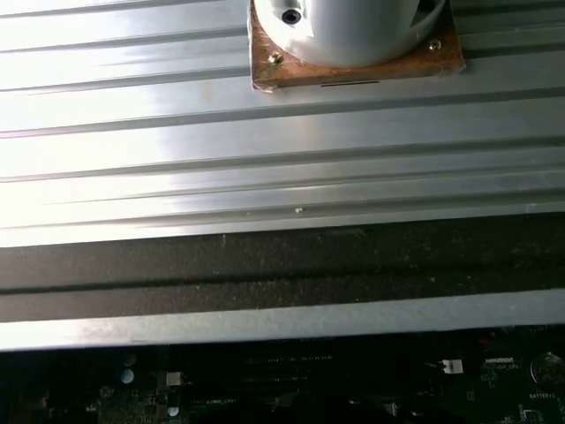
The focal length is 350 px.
Operator: Compute the depth of point 105,246 in camera coordinates. I need it in centimetres. Roughly is fine.
Robot: Approximately 6cm.
Operator: How far apart, point to point, are point 90,185 and point 91,200 (centimetres)? Roughly is fine.
Robot: Approximately 1cm.
Operator: Depth to point 371,166, please. I need it in centimetres. Roughly is fine.
Robot: Approximately 25cm.
